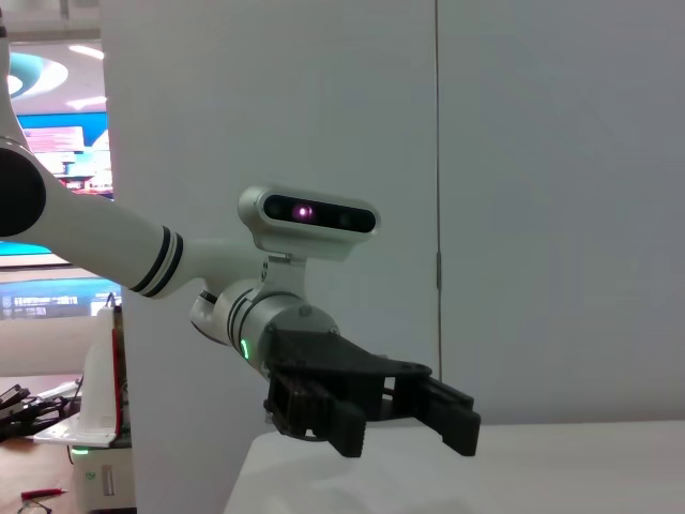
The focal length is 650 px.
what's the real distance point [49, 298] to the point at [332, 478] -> 4.28 m
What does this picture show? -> A white robot arm with a black gripper and a camera mounted on top reaches over a white surface in front of a pale panelled wall.
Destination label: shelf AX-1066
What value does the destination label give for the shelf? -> The label gives the shelf as AX-1066.
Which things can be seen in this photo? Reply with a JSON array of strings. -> ["white robot arm", "black gripper", "mounted camera", "pale wall", "white surface", "bright screen", "cables"]
